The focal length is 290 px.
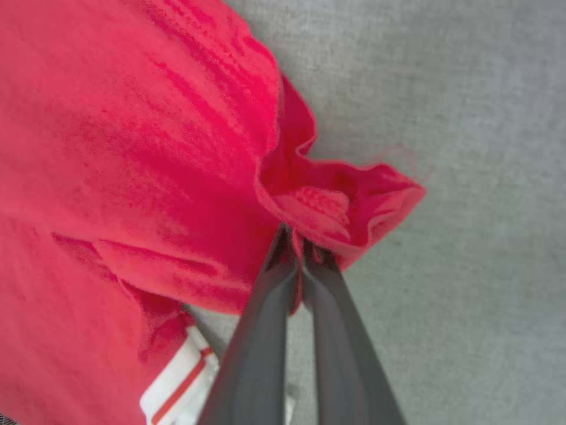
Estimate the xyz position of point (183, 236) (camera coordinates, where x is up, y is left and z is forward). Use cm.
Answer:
(-1.0, 3.9, 11.5)

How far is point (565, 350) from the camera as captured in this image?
0.384ft

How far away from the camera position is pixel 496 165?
99 mm

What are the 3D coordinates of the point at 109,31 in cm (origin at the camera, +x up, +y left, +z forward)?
(6.5, 6.2, 10.2)

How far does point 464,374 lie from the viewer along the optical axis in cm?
12.7

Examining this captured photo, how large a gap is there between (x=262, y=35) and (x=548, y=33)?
0.311ft

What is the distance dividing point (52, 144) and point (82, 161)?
0.014 m

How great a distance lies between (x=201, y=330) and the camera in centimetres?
13.7

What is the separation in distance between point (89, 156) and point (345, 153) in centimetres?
10.1

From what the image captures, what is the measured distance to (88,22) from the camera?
10.2cm

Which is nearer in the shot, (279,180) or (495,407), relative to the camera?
(279,180)

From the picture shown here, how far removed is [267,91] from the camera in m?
0.100

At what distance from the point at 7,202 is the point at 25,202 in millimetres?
11

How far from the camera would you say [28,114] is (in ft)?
0.376

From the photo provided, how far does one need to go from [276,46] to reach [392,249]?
0.284 feet

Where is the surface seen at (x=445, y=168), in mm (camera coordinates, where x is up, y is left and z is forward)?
(16, -59, 101)

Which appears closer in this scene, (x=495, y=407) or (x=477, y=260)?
(x=477, y=260)

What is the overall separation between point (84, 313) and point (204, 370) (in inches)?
2.62

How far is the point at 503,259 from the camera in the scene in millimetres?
108

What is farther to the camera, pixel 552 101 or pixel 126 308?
pixel 126 308

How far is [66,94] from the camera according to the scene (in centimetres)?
11.1
